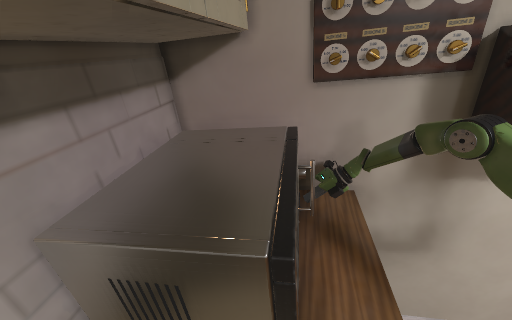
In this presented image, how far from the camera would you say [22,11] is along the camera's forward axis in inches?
8.10

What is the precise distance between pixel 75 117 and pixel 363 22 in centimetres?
72.8

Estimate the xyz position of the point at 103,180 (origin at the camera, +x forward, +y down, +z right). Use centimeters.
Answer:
(51.7, 4.7, -35.1)

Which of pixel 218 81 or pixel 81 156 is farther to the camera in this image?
pixel 218 81

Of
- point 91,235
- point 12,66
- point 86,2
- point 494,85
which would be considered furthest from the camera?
point 494,85

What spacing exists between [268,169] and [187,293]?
0.817 feet

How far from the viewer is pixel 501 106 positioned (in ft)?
1.866

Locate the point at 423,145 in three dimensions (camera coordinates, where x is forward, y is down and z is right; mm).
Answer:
(466, -30, 348)

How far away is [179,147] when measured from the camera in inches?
24.24

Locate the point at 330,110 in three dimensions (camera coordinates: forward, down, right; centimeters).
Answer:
(73.3, -16.2, 24.3)

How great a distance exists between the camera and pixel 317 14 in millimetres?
612

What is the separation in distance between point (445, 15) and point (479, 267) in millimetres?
968

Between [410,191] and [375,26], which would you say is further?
[410,191]

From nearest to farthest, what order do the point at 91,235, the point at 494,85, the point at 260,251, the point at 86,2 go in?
the point at 86,2, the point at 260,251, the point at 91,235, the point at 494,85

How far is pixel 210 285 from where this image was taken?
0.307m

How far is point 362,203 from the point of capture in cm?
86.8

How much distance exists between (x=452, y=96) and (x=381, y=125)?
0.197 m

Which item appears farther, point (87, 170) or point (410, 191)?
point (410, 191)

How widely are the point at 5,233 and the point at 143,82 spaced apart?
46.2 cm

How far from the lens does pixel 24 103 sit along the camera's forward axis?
37.1cm

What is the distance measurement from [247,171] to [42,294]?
0.419 meters

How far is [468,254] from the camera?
889 millimetres

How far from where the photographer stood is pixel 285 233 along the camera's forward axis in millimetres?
295
